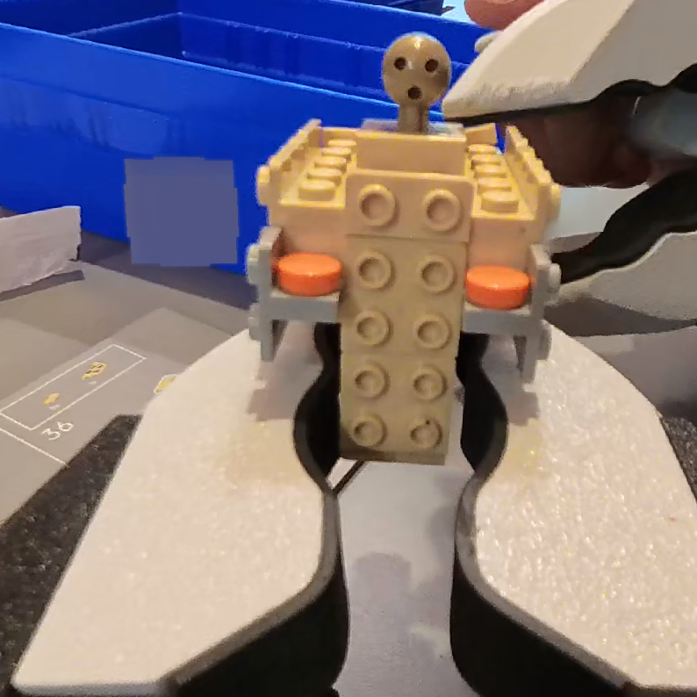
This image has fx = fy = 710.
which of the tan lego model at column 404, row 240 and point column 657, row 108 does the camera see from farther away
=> Between point column 657, row 108 and the tan lego model at column 404, row 240, the one that lies farther from the camera is point column 657, row 108.
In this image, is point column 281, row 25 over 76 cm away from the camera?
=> No
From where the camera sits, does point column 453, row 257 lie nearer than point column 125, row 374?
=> Yes
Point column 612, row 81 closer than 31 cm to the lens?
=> Yes
